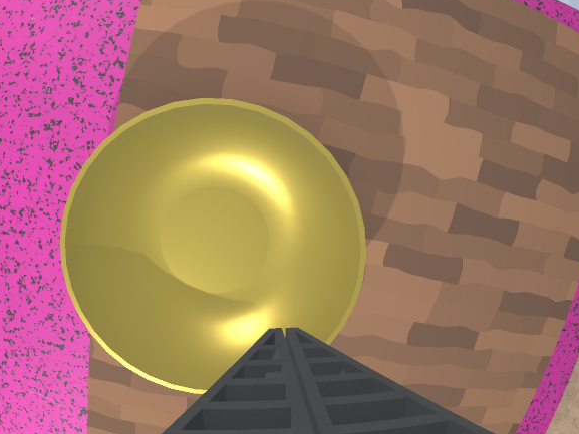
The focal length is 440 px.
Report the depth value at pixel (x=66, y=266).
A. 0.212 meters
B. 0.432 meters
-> A. 0.212 meters
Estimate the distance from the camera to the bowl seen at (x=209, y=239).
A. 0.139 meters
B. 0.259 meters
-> B. 0.259 meters
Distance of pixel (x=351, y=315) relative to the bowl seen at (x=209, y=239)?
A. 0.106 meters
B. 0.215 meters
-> A. 0.106 meters
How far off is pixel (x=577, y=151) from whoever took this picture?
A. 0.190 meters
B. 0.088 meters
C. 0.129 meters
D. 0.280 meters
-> D. 0.280 meters
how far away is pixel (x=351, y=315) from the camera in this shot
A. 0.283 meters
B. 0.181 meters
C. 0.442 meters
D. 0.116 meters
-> A. 0.283 meters
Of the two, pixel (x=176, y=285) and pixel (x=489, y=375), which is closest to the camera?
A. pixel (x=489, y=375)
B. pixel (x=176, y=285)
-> B. pixel (x=176, y=285)
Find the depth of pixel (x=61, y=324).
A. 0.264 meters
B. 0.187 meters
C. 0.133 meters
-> A. 0.264 meters
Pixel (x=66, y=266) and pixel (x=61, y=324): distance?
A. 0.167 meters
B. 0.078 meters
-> B. 0.078 meters
